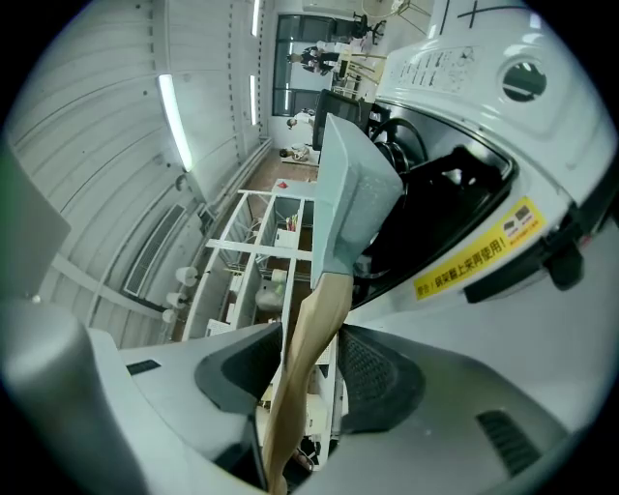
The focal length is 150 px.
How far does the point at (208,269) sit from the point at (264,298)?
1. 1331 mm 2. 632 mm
2.

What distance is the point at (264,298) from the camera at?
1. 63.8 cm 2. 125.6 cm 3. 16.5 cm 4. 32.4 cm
2.

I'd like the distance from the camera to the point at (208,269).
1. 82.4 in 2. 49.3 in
2.

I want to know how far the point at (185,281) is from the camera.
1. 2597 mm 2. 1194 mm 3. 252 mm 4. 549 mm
2.

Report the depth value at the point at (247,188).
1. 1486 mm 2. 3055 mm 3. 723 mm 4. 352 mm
2.

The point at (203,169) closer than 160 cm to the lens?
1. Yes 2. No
2.

